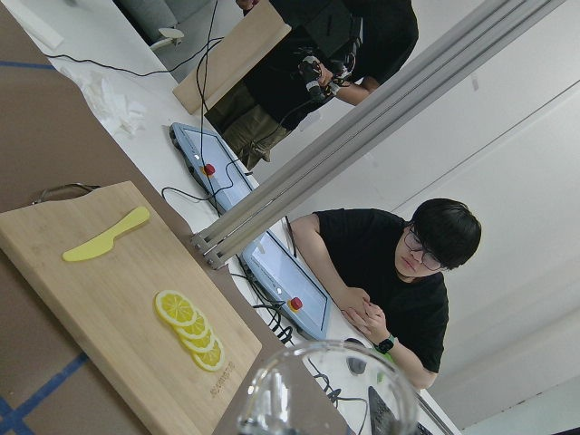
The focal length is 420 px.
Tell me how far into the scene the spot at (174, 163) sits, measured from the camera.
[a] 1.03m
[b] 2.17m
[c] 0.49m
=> a
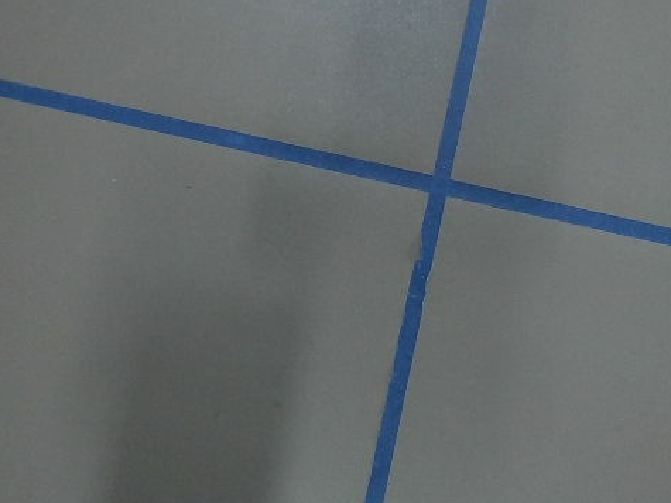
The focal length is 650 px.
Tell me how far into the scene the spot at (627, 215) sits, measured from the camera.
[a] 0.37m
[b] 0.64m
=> a
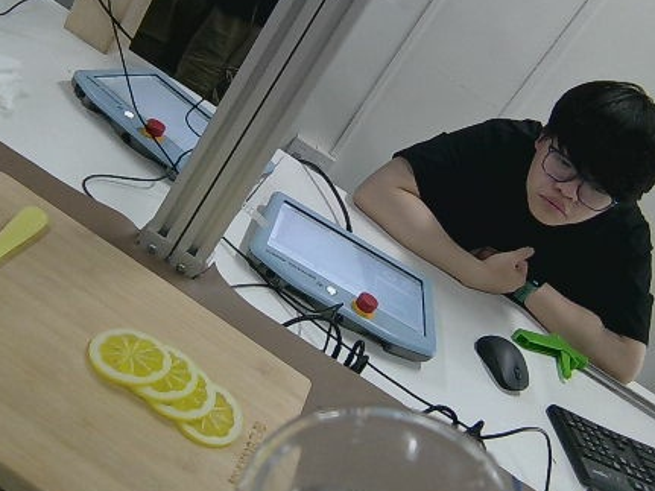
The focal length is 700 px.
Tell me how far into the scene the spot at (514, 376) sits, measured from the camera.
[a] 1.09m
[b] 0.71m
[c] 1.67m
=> a
